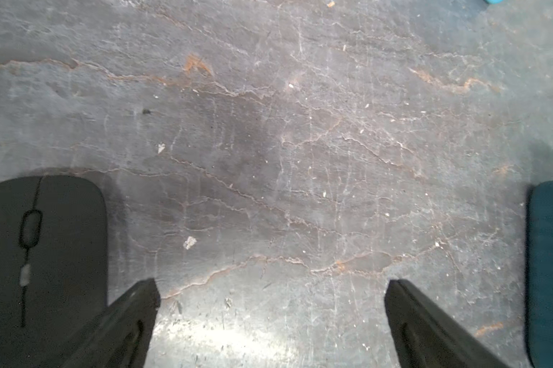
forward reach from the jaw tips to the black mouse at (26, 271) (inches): 0.4
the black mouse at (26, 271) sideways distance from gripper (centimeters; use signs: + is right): -10.6
